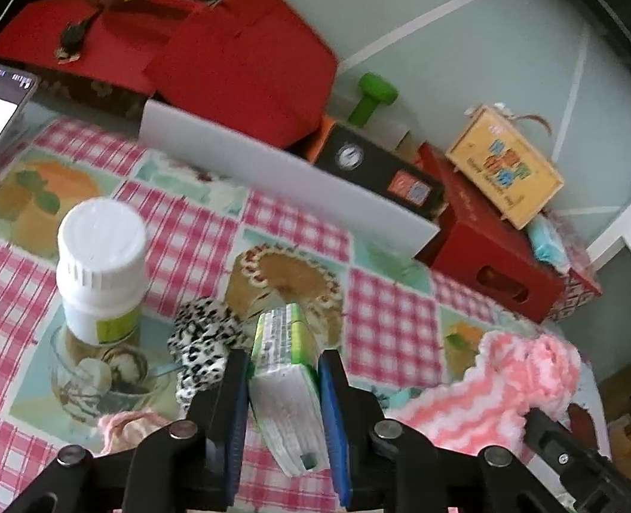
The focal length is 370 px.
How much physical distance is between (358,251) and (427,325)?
0.376ft

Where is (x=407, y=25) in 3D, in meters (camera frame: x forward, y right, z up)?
(0.550, 0.175, 0.412)

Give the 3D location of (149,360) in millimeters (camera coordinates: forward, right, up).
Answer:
(236, -118, -75)

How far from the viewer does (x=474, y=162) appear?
615 mm

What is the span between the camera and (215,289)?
0.979ft

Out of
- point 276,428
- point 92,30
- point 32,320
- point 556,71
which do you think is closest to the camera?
point 276,428

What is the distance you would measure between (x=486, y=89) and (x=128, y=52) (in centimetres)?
62.7

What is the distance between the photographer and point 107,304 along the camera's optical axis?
179 mm

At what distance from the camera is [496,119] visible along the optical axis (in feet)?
1.832

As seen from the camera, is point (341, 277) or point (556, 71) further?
point (556, 71)

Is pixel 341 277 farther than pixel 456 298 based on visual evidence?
No

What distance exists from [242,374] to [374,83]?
0.607 m

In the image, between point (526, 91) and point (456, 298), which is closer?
point (456, 298)

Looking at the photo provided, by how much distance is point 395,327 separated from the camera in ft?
1.207

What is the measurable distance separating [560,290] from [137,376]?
2.377 ft

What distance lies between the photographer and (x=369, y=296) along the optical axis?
0.377 meters

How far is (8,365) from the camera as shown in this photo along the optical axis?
174 mm

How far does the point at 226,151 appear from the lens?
408 mm

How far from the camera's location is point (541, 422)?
0.498ft

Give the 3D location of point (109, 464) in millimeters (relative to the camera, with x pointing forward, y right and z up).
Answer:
(65, -47, -48)

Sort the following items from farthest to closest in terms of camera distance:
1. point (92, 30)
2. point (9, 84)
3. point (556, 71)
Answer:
point (556, 71), point (92, 30), point (9, 84)

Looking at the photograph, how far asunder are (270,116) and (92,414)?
0.341m

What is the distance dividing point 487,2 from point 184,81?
0.550 metres
